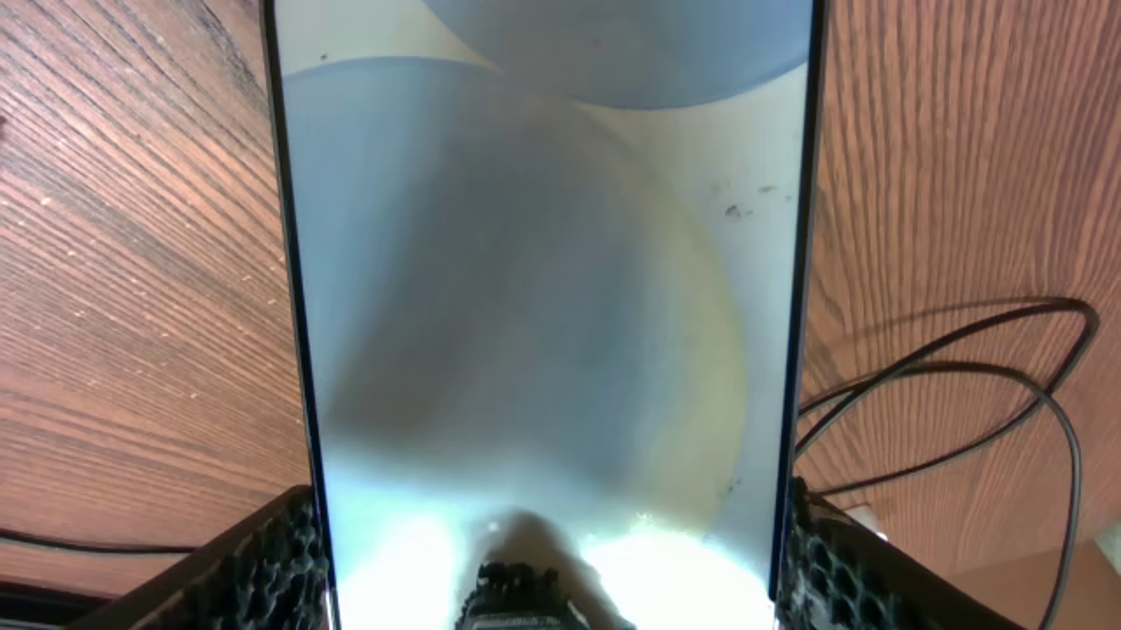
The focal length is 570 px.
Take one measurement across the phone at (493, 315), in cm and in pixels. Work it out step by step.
Real size ≈ 6.8 cm
Edges: (295, 315), (803, 315)
Size in the image = 803 - 295 = 508 px
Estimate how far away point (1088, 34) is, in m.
0.165
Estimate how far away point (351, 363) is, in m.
0.077
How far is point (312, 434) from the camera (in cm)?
8.1
